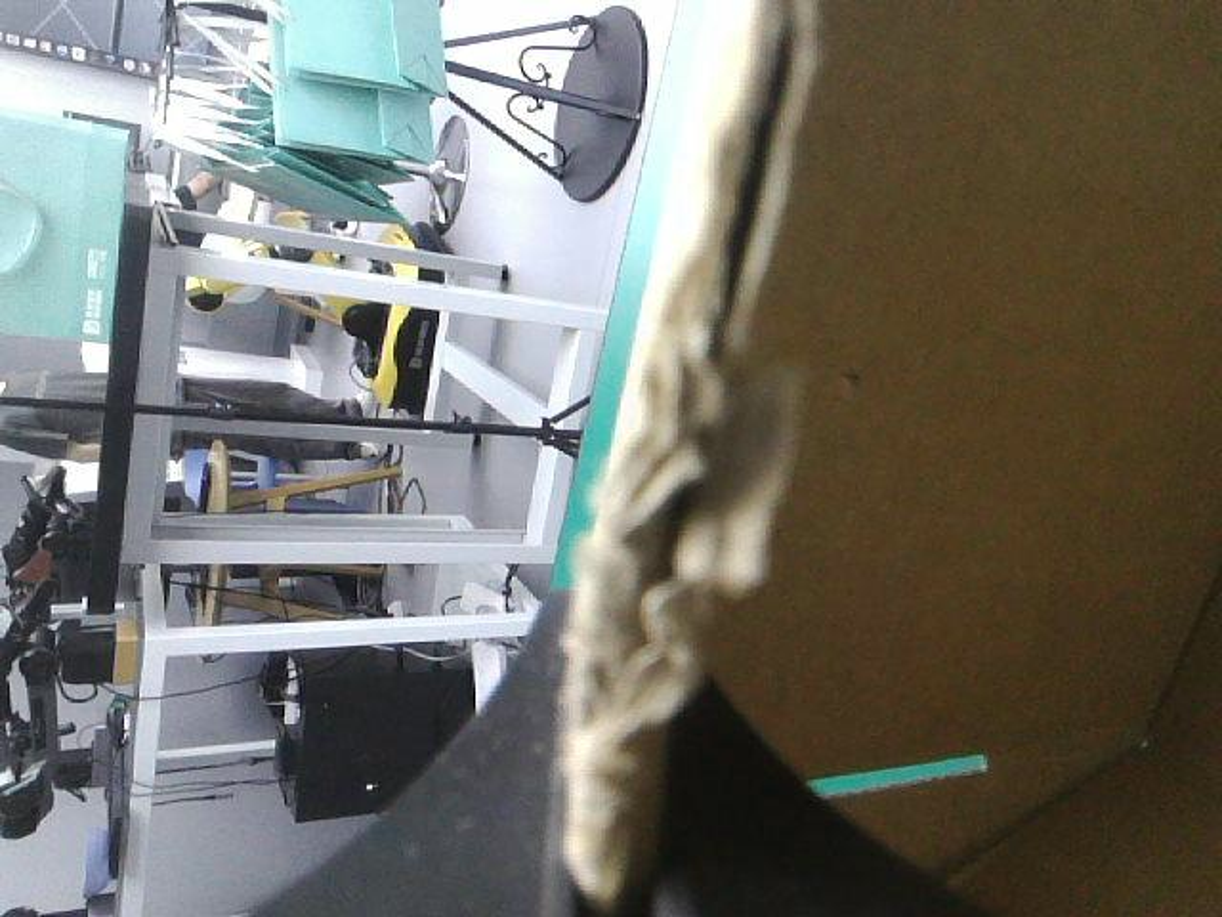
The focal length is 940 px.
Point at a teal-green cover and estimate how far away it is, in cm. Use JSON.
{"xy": [62, 167], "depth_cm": 184.4}
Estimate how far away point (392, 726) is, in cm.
221.6
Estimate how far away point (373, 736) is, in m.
2.200
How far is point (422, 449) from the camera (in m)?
3.500
